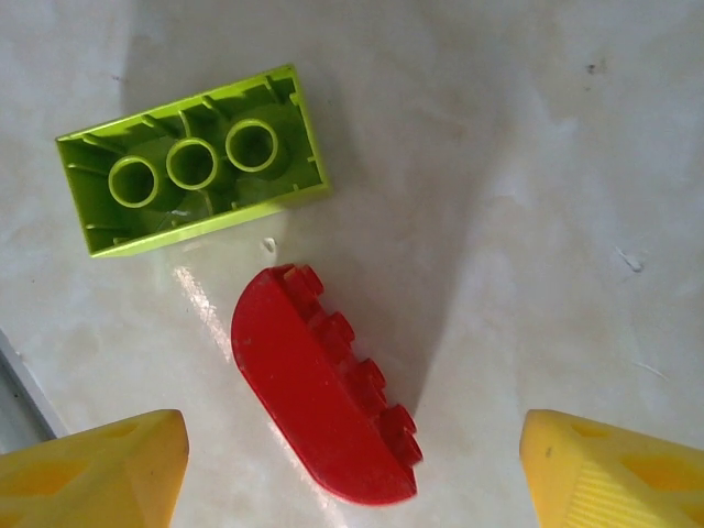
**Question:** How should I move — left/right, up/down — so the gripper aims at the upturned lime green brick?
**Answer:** left: 4.3 cm / up: 4.7 cm

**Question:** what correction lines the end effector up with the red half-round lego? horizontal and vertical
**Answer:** left: 1.1 cm / up: 0.1 cm

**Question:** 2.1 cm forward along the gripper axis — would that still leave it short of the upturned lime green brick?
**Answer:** yep

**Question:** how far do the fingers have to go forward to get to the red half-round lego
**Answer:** 1.3 cm

